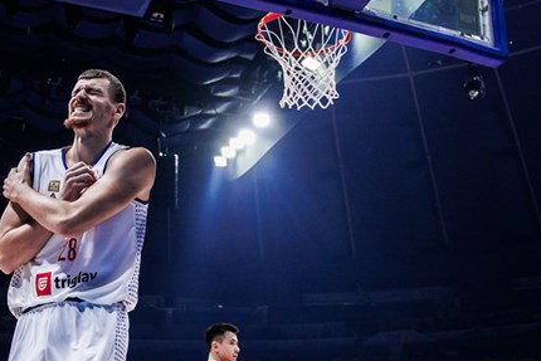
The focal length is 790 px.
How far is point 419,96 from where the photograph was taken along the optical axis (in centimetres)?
2294

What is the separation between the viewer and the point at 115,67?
1655 cm

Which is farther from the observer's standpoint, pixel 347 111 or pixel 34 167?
pixel 347 111

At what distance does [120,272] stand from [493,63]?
20.6 ft

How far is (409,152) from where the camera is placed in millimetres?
24986

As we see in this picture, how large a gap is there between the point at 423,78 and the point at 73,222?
20.1m

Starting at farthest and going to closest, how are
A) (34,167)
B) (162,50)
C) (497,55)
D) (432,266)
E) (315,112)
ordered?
(432,266), (315,112), (162,50), (497,55), (34,167)

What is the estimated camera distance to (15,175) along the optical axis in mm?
3438

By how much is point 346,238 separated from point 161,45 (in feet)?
48.5

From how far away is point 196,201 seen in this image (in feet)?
85.6

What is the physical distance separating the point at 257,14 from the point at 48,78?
16.4 ft

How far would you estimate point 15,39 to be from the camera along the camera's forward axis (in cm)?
1585

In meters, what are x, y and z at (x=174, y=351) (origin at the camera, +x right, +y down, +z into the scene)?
(-3.91, 6.95, 31.69)

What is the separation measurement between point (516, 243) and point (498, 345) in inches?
191

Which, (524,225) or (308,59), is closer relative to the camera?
(308,59)

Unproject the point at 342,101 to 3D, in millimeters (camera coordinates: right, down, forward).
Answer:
(2142, -2298, 23582)

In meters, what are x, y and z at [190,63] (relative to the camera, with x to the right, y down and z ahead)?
(-1.58, -2.30, 16.21)

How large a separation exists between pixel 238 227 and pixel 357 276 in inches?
190

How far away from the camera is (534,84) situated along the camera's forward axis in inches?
867

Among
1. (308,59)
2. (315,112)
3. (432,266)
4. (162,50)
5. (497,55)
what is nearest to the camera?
(497,55)

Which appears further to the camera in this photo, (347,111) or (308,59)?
(347,111)

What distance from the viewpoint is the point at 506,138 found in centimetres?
2374

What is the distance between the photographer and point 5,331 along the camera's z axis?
30378 millimetres
